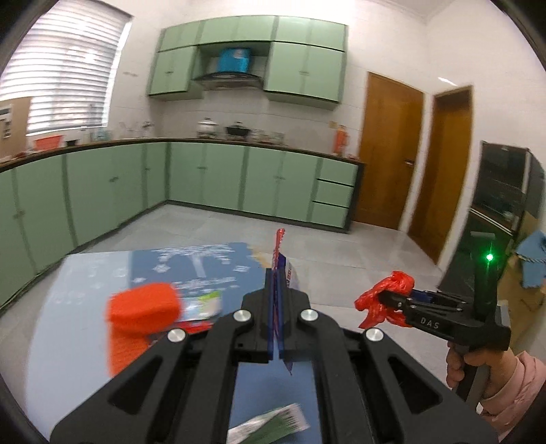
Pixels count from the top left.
the blue printed cloth near (204, 266) or point (337, 188) farther away ... point (337, 188)
viewer distance to point (269, 110) (feet) ... 7.6
distance camera to point (191, 271) (feet) ... 1.4
